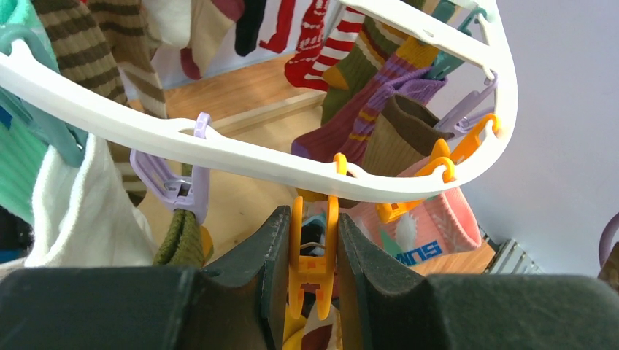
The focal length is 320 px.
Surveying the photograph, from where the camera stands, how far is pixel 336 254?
129mm

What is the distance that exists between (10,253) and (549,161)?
0.88 meters

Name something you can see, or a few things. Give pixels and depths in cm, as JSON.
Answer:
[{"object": "orange clothespin", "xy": [313, 268], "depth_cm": 13.6}]

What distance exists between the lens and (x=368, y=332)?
6.1 cm

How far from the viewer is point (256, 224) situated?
1.838ft

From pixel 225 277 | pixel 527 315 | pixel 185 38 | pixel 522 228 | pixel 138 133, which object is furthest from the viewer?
pixel 522 228

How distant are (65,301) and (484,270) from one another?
2.682ft

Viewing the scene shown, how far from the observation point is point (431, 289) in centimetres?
3.5

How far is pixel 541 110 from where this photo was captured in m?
0.60

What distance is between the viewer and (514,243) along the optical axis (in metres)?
0.77

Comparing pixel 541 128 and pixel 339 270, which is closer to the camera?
pixel 339 270

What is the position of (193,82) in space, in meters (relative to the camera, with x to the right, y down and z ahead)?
(-0.257, -0.202, 0.663)

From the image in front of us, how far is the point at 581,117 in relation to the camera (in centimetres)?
55.9

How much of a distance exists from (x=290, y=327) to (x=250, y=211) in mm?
238

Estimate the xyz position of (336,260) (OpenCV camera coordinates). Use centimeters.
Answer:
(0.9, 3.4, 12.9)

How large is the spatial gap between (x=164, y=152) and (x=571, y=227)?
2.689 ft

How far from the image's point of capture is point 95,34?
0.679 feet

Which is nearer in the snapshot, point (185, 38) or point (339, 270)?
point (339, 270)
